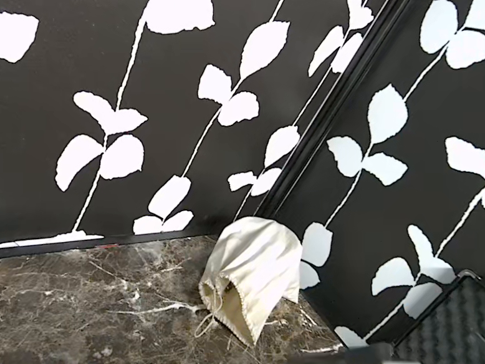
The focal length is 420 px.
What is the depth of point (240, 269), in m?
0.681
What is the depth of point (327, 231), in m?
0.916
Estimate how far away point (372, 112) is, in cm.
84.1
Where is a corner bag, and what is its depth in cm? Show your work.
Pixel: (250, 273)
Opposite edges: (216, 242), (282, 299)
Apparent size = √((282 − 216)² + (299 − 242)²) = 87 px
True size ≈ 14.8 cm
Depth = focal length × true size ÷ apparent size = 420 × 14.8 ÷ 87 = 71.4 cm
